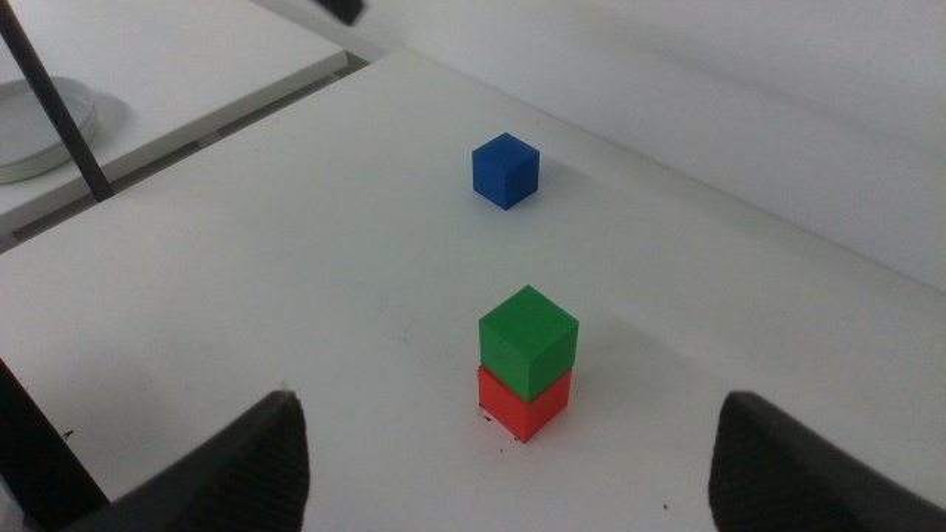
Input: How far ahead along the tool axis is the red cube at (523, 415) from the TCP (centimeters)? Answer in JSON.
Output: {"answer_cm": 31.7}
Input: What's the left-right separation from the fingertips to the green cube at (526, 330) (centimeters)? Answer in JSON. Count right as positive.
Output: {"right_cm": 2.8}
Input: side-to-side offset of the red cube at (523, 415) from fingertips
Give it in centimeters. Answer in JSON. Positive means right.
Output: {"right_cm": 2.9}
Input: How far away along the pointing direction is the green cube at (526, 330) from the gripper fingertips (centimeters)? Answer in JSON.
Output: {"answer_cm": 30.9}
